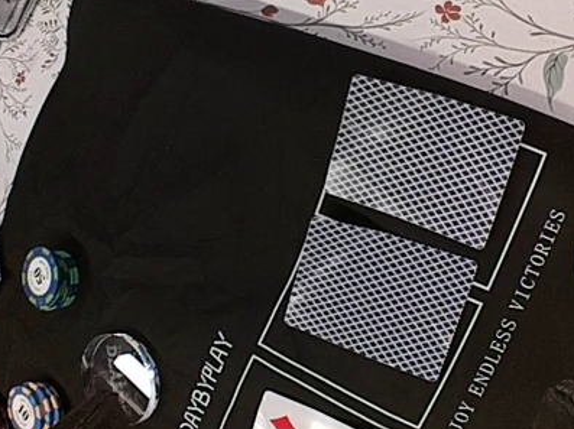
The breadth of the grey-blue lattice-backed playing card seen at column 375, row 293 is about 85 mm.
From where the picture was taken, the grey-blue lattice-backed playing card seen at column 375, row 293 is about 237 mm away.
